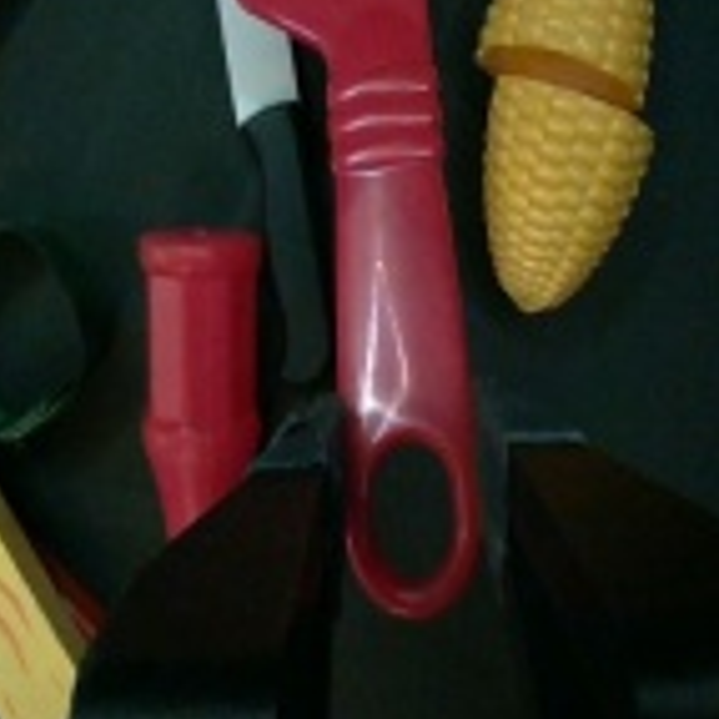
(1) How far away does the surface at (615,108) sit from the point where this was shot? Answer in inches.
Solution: 6.8 in.
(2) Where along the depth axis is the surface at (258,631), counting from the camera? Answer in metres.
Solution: 0.079 m.
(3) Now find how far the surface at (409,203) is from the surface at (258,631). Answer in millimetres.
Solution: 73 mm.
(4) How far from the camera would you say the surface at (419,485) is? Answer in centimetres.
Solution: 22.1 cm.
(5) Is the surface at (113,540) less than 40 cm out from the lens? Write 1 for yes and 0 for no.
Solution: 1
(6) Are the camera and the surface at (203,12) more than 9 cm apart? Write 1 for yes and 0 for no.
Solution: 1
